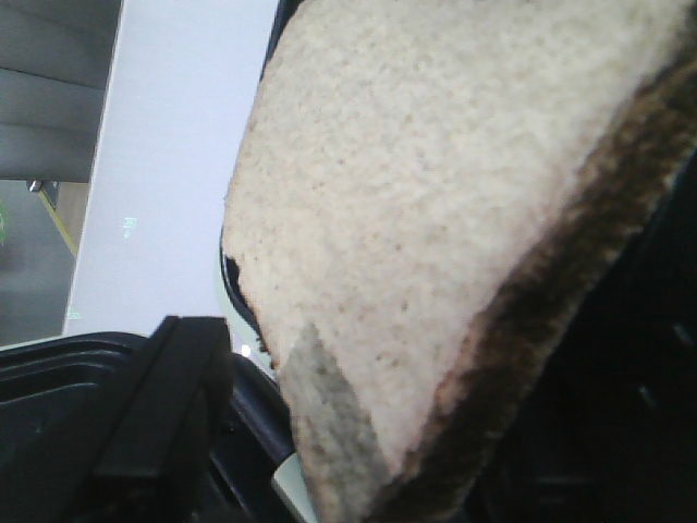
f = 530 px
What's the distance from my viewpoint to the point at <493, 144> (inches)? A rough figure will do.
The camera is 3in from the point at <493, 144>.
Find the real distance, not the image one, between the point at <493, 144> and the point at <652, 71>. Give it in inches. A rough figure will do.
Straight line: 1in.
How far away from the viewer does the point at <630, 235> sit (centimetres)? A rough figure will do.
Maybe 7cm.
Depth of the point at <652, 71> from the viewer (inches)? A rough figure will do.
Somewhere near 3in.
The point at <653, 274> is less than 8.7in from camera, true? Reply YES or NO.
YES.
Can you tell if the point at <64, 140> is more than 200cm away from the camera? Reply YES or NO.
NO.
